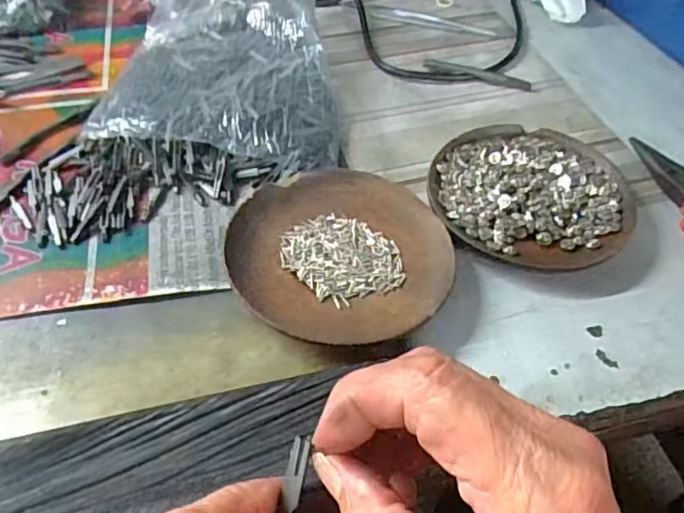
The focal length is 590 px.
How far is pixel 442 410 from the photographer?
0.14 meters

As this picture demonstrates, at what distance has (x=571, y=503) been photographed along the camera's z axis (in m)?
0.13

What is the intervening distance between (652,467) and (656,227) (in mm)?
506

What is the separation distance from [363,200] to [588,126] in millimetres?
182

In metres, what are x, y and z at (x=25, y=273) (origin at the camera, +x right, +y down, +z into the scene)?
(-0.164, 0.009, 0.305)

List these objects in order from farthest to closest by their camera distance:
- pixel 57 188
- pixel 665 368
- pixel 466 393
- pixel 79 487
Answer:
pixel 57 188
pixel 665 368
pixel 79 487
pixel 466 393

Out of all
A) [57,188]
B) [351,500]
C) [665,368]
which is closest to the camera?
[351,500]

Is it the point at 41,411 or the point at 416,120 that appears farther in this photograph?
the point at 416,120

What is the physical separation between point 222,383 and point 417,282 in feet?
0.35

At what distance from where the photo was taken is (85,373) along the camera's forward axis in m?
0.27

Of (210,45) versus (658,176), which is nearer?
(658,176)

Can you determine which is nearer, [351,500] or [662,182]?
[351,500]

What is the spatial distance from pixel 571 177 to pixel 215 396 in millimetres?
232

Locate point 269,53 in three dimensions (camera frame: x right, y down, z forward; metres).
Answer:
(-0.050, -0.140, 0.406)

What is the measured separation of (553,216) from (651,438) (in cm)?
52.1

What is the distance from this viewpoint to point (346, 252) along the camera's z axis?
1.006 ft

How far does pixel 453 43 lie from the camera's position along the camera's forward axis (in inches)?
18.46

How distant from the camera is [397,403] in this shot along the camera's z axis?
146 mm

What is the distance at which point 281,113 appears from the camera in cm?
36.4

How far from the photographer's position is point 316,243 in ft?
1.01

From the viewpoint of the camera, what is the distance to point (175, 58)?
1.318 feet

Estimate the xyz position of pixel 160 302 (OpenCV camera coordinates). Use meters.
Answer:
(-0.091, 0.023, 0.297)

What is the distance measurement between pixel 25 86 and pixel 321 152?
0.710 feet
